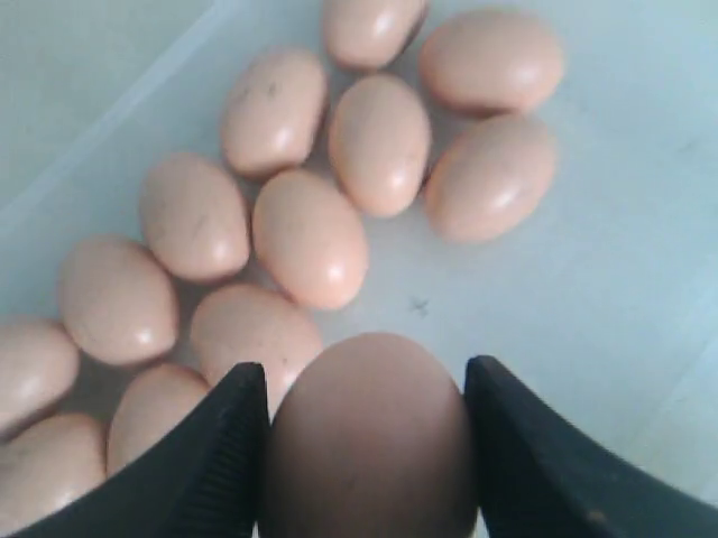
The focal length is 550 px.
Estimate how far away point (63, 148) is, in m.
0.270
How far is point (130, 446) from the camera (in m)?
0.196
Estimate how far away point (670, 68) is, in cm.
25.8
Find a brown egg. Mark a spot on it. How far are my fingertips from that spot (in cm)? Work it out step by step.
Where the fingertips would meet: at (364, 402), depth ~ 12.0 cm
Brown egg: at (379, 129), depth ~ 21.3 cm
Forward = object depth - fingertip depth = 21.3 - 12.0 = 9.3 cm
Right of the fingertips ~ 0.7 cm
Down from the fingertips ~ -7.9 cm
Distance = sqrt(forward**2 + right**2 + down**2) = sqrt(9.3**2 + 0.7**2 + (-7.9)**2) = 12.2 cm
